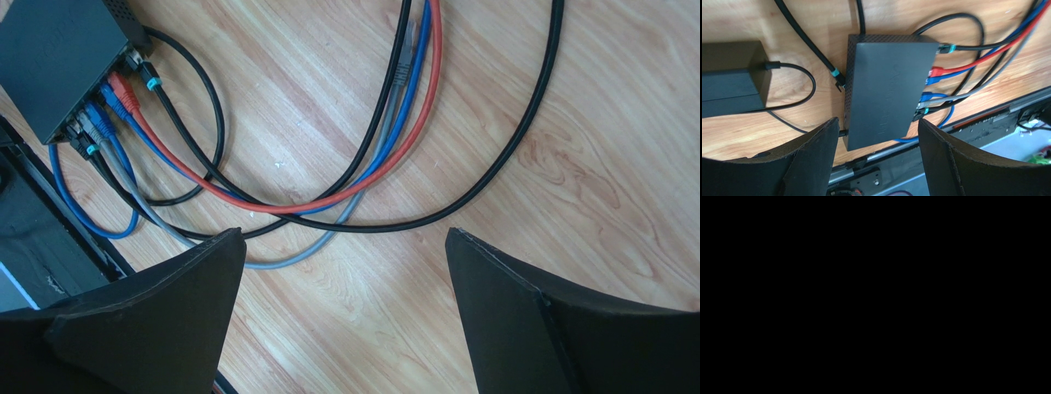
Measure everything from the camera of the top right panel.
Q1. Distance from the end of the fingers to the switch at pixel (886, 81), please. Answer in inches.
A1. 2.6

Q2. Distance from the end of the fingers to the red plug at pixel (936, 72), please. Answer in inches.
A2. 5.7

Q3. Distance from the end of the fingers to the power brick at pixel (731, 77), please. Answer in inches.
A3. 4.4

